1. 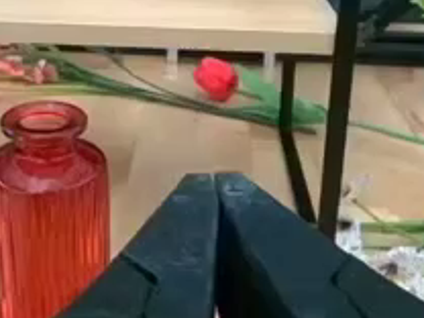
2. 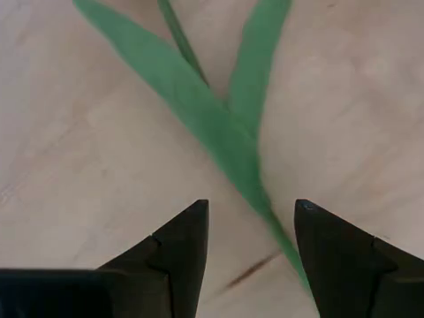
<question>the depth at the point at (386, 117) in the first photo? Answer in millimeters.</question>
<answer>Approx. 626 millimeters</answer>
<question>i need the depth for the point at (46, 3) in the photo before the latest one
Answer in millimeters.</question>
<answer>Approx. 367 millimeters</answer>
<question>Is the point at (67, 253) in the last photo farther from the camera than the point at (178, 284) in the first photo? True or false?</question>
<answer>True</answer>
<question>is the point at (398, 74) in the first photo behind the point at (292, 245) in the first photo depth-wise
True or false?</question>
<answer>True</answer>
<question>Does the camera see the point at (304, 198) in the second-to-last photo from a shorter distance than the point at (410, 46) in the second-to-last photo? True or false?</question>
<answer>True</answer>
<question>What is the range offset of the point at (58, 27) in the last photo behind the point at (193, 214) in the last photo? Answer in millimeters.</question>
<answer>Approx. 43 millimeters</answer>
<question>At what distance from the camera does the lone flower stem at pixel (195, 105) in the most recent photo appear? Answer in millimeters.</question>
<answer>Approx. 124 millimeters</answer>
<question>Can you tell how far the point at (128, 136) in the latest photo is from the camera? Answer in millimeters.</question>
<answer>Approx. 126 millimeters</answer>
